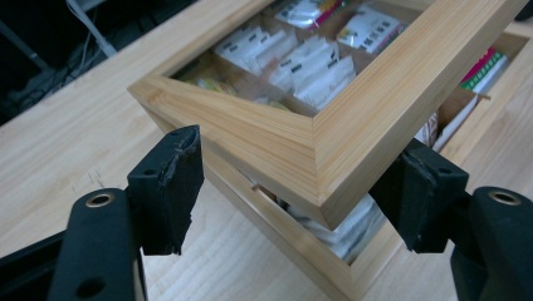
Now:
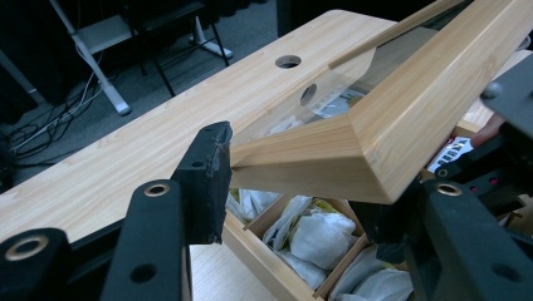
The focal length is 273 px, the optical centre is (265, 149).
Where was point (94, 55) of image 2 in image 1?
[88, 13]
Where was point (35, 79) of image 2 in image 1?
[35, 44]
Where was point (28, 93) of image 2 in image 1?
[30, 58]
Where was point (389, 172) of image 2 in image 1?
moved
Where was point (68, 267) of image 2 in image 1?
on the gripper
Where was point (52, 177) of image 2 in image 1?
[32, 118]
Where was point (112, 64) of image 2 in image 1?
[110, 23]
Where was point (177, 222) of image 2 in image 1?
on the gripper
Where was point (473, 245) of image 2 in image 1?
on the gripper
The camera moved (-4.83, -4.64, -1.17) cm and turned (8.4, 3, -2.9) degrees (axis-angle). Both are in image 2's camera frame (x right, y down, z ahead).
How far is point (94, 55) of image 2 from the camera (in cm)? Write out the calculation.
Match in image 1: (88, 13)
Lens distortion: small
Without the rotation = (88, 13) rotated by (-8.4, -3, 2.9) degrees = (85, 48)
Shift in x = 85 − 94 = -9 px, too small to triangulate
Estimated depth ≈ 176.9 cm
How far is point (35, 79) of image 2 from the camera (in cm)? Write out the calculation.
Match in image 1: (35, 44)
Lens distortion: small
Without the rotation = (35, 44) rotated by (-8.4, -3, 2.9) degrees = (26, 73)
Shift in x = 26 − 35 = -9 px, too small to triangulate
Estimated depth ≈ 165.4 cm
